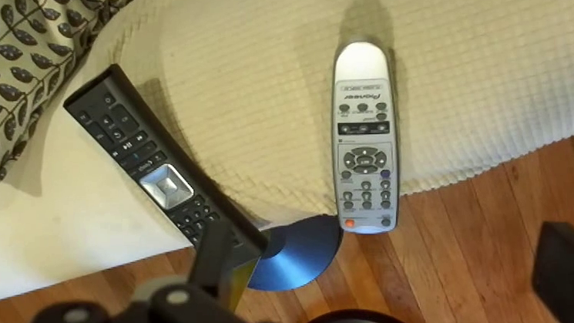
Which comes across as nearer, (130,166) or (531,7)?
(531,7)

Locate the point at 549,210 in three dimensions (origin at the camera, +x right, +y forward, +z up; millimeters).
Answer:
(486, 1055, -91)

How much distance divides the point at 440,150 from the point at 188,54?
0.670 feet

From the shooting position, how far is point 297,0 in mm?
410

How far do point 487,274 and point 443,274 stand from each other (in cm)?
8.4

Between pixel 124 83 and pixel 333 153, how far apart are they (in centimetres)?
15.6

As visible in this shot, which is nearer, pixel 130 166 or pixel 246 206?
pixel 130 166

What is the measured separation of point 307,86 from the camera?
406mm

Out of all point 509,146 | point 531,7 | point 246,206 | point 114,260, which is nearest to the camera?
point 531,7

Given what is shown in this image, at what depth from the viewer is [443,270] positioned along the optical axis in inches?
45.33

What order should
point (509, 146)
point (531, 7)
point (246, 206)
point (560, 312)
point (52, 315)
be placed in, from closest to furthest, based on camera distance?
point (52, 315)
point (560, 312)
point (531, 7)
point (509, 146)
point (246, 206)

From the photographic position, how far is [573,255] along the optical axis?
14.1cm

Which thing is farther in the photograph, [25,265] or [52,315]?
[25,265]

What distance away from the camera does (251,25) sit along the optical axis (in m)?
0.421

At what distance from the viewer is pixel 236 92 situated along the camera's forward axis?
0.421 meters

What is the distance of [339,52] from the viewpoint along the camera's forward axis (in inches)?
14.37

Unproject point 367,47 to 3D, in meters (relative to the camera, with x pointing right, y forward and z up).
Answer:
(0.050, 0.354, 0.071)

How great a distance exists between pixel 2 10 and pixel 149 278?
3.181ft

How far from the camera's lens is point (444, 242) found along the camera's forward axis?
3.702ft

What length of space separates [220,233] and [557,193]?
103.2 cm

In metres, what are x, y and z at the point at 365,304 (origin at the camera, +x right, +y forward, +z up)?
(0.172, 1.233, -0.315)

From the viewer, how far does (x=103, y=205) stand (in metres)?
0.476

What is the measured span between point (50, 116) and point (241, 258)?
0.205 m
